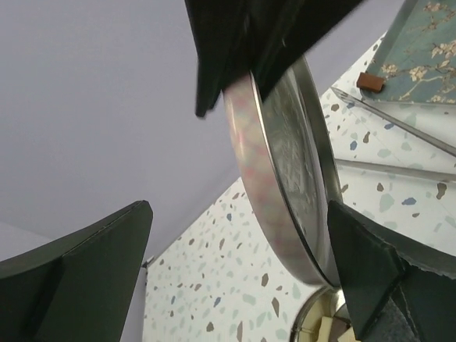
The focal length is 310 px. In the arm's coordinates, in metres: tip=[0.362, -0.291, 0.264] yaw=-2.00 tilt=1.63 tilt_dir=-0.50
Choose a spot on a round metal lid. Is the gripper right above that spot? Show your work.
Round metal lid: pixel (281, 194)
Going straight down, the gripper lands at: (444, 325)
Offset right in the image ≈ 0.046 m, ignoring height (the point only appears left of the landing spot because of the viewpoint)
Offset up in the image ≈ -0.033 m, ignoring height (the point only appears above the landing spot because of the viewpoint)
Image right, in the arm's axes = (cos(yaw), sin(yaw)) = (cos(-2.00), sin(-2.00)) = (-0.416, -0.909)
Image up, in the arm's axes = (-sin(yaw), cos(yaw)) = (0.909, -0.416)
Move = offset right · image right + offset up · image up = 0.046 · (-0.416, -0.909) + (-0.033) · (0.909, -0.416) = (-0.049, -0.028) m
Goal = tip + move = (0.362, -0.291) + (-0.049, -0.028) = (0.313, -0.319) m
Length of the move = √((-0.049)² + (-0.028)²) = 0.056 m
Lined up (within 0.02 m)? 0.056 ≥ 0.02, so no
